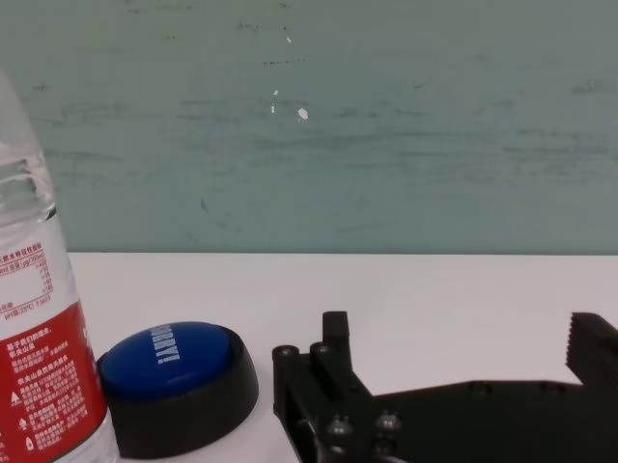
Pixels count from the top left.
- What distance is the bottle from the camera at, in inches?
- 8.5 inches
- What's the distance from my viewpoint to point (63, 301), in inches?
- 8.7 inches
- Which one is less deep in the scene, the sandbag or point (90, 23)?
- I'd need a view that shows the sandbag, and this one doesn't.
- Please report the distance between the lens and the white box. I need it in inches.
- There isn't a white box in this view.
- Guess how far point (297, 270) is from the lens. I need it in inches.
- 19.3 inches
